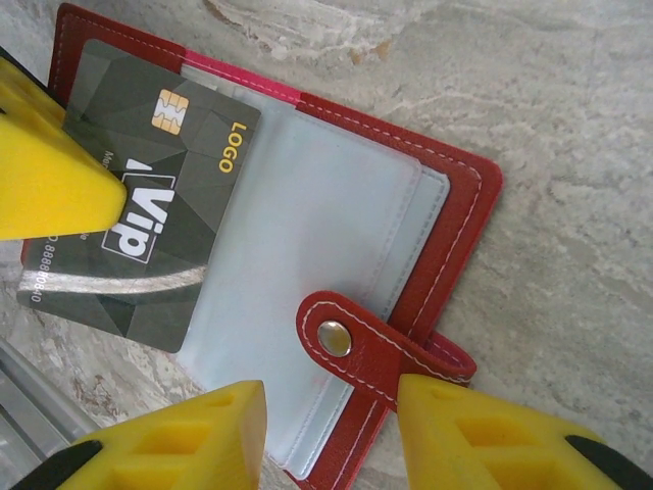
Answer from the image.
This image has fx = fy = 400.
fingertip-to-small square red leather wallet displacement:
Right 2.7 cm, up 3.5 cm, forward 1.5 cm.
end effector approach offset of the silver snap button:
0.9 cm.
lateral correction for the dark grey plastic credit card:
Left.
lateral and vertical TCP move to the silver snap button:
Right 0.1 cm, up 1.0 cm.
